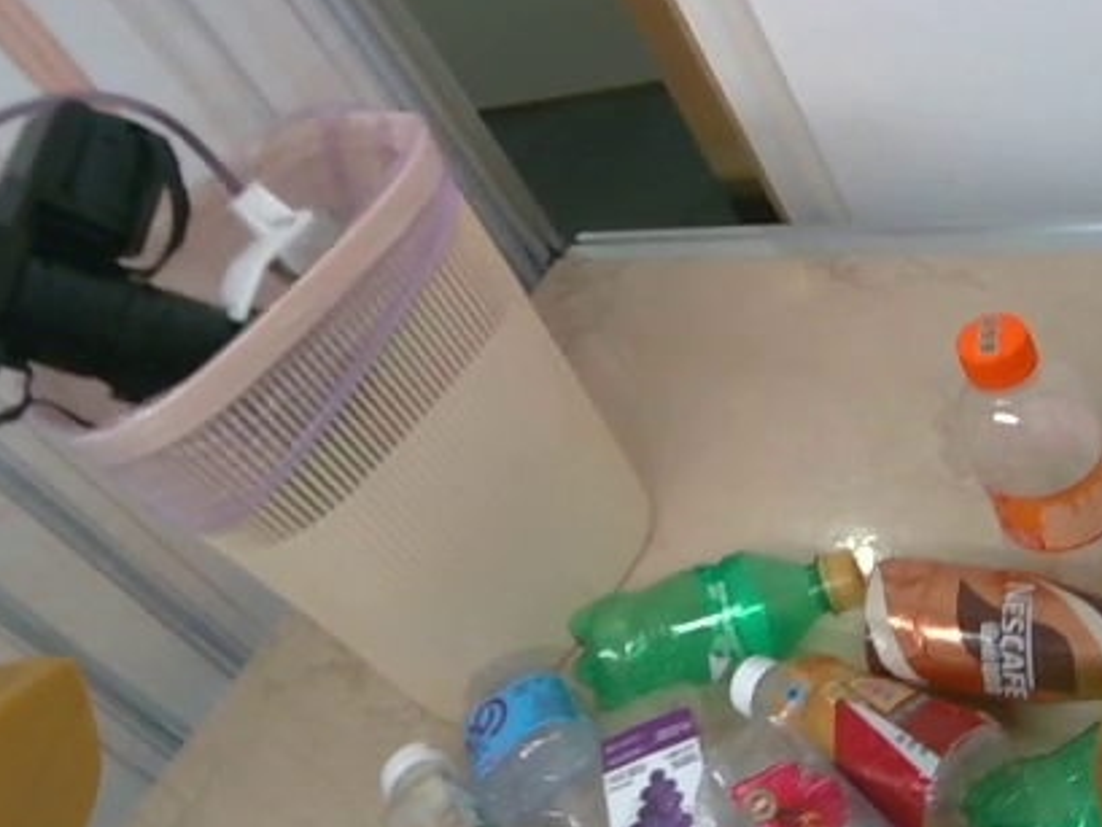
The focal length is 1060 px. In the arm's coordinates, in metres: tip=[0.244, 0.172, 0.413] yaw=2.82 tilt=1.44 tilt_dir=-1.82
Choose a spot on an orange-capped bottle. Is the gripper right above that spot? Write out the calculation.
Orange-capped bottle: pixel (1019, 429)
Where the gripper would land: below the image
Gap right in the image ~ 0.055 m
Gap up in the image ~ 0.289 m
Image right, in the arm's axes = (cos(yaw), sin(yaw)) = (cos(2.82), sin(2.82)) = (-0.949, 0.316)
Image up, in the arm's axes = (-sin(yaw), cos(yaw)) = (-0.316, -0.949)
Move = gap right * image right + gap up * image up = 0.055 * (-0.949, 0.316) + 0.289 * (-0.316, -0.949) = (-0.144, -0.257) m
New position = tip + move = (0.244, 0.172) + (-0.144, -0.257) = (0.100, -0.085) m
Distance to move = sqrt((-0.144)**2 + (-0.257)**2) = 0.295 m
Lined up (within 0.02 m)? 0.295 >= 0.02, so no
